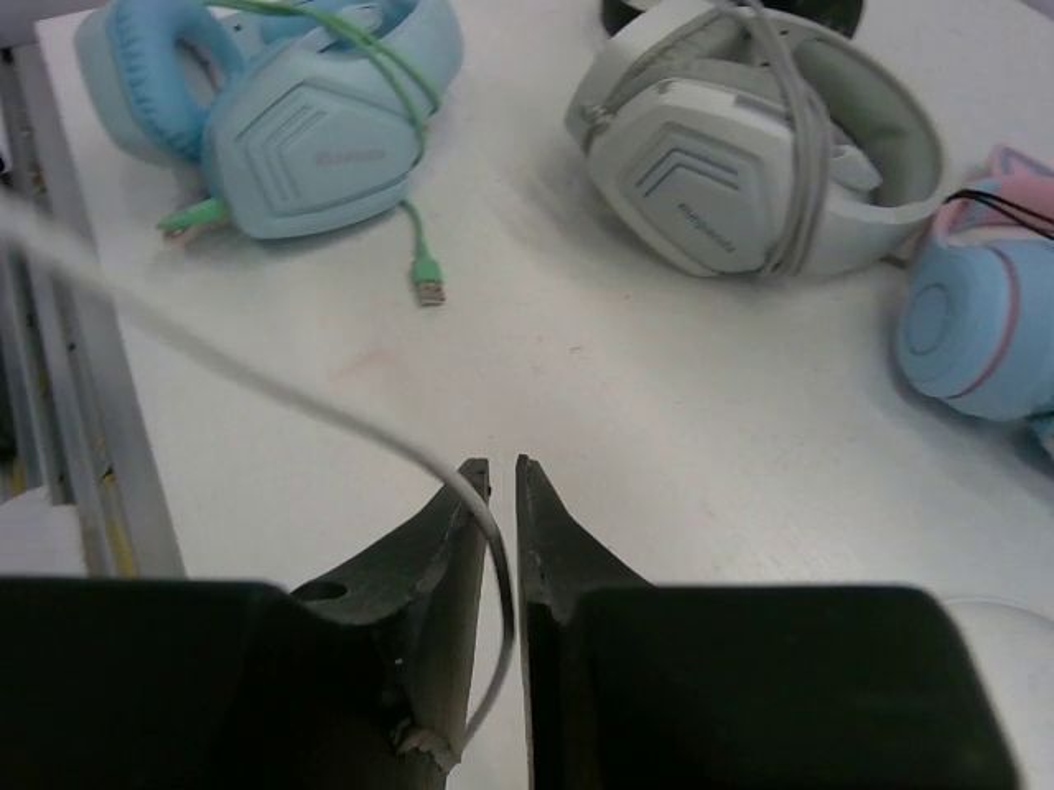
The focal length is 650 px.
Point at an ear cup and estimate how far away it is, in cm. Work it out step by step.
Location: (975, 336)
Edges: (974, 247), (974, 415)
Size in the image = 415 - 247 = 168 px
Real size ≈ 7.3 cm
Depth = focal length · real size / size in the image = 650 · 7.3 / 168 = 28.2 cm
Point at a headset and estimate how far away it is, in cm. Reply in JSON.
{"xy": [679, 122], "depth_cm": 28.3}
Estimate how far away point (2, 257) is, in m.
0.36
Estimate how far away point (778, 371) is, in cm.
32.4
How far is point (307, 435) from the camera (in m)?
0.30
